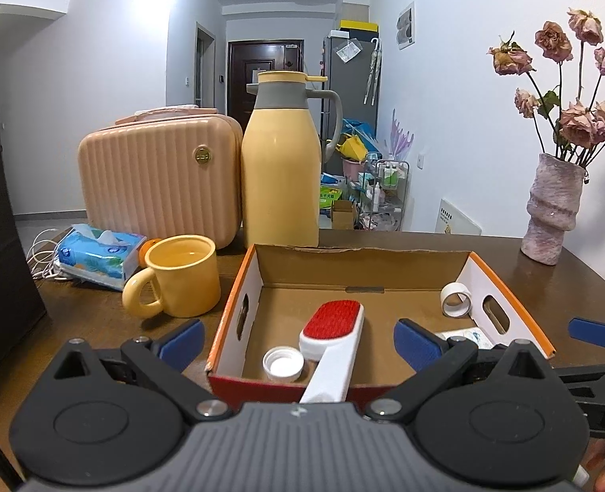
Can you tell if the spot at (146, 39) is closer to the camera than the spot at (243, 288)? No.
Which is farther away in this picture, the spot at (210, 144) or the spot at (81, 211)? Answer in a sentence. In terms of distance to the camera, between the spot at (210, 144) and the spot at (81, 211) the larger belongs to the spot at (81, 211).
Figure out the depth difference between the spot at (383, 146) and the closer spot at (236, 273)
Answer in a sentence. The difference in camera distance, the spot at (383, 146) minus the spot at (236, 273), is 210.7 cm.
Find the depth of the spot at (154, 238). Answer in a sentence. The depth of the spot at (154, 238) is 48.6 cm.
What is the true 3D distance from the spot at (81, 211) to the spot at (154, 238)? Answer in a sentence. The direct distance between the spot at (81, 211) and the spot at (154, 238) works out to 309.4 cm.
